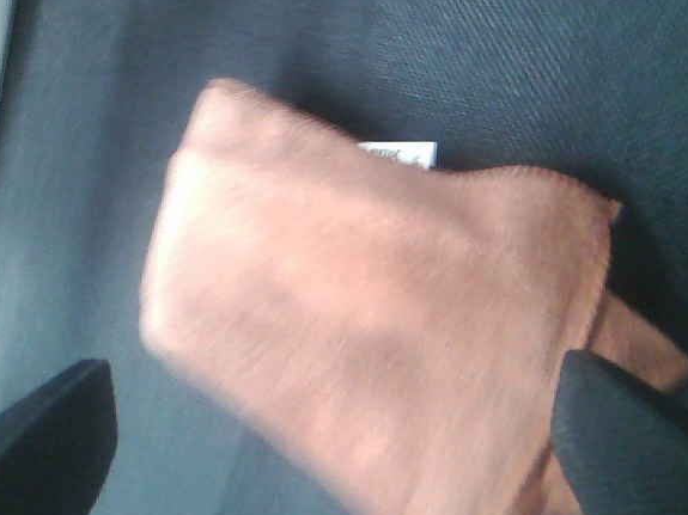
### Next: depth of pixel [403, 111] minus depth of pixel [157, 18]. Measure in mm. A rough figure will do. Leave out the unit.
-99

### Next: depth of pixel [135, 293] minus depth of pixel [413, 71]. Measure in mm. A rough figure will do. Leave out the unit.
115

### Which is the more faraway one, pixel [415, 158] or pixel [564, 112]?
pixel [415, 158]

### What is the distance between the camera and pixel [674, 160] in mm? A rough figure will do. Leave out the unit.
164

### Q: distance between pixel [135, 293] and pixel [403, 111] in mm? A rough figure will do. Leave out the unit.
192

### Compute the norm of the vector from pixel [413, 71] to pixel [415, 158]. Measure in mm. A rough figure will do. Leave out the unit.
32

